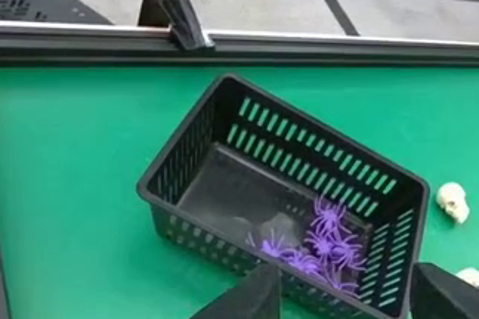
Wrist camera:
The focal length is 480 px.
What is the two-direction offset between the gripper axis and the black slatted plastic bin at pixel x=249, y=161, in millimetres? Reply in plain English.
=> The gripper should go 48 millimetres to the left and 33 millimetres down.
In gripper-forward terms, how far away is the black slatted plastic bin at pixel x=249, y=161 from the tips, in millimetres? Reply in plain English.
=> About 234 millimetres along the axis.
